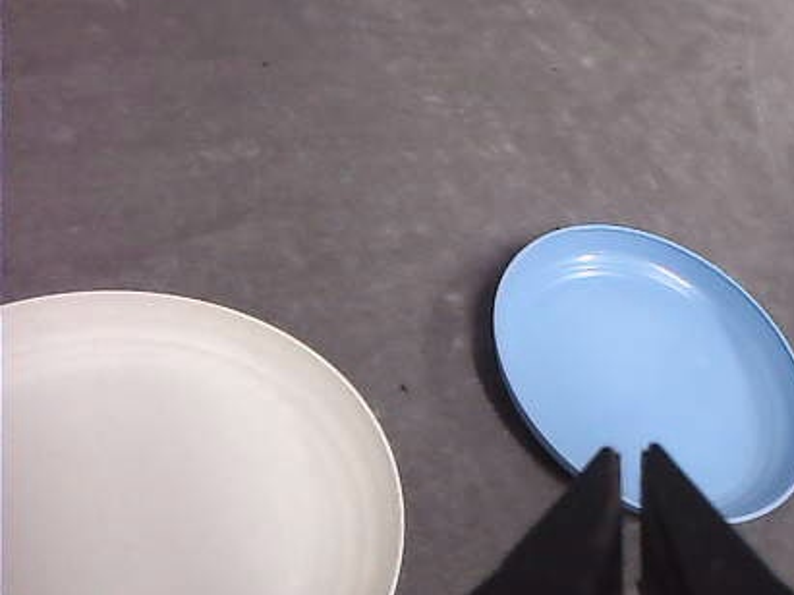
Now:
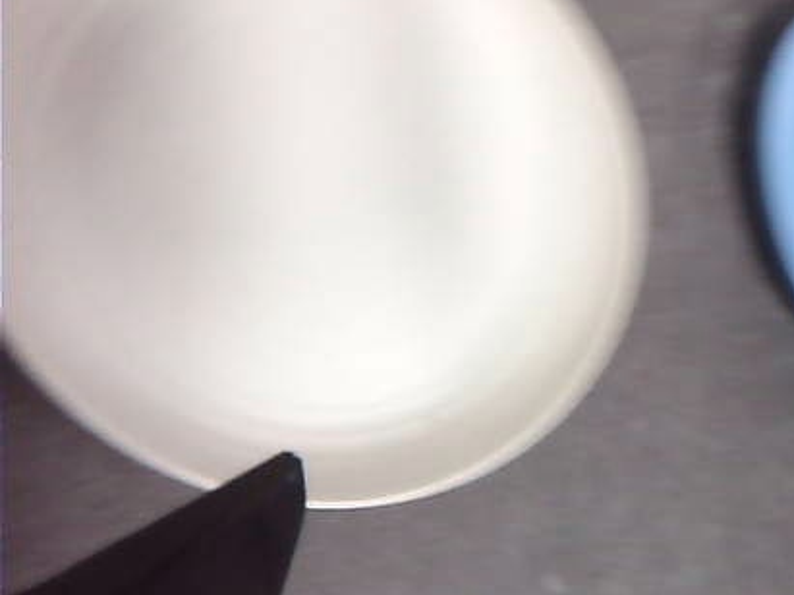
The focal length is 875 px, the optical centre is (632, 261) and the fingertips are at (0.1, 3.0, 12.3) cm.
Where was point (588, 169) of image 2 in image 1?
[350, 452]
